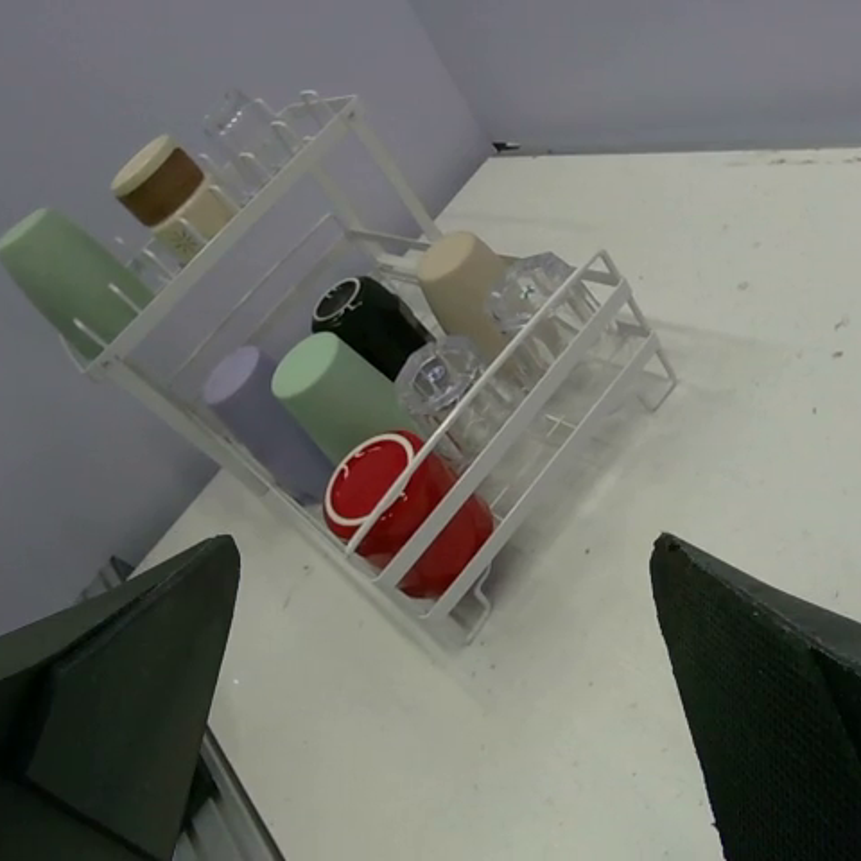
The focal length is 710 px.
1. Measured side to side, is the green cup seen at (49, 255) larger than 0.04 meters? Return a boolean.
true
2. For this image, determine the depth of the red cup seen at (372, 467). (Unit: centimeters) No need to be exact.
46
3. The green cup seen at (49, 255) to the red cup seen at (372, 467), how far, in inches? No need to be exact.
12
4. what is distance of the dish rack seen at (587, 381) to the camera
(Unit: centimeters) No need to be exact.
57
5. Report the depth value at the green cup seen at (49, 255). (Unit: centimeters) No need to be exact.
52
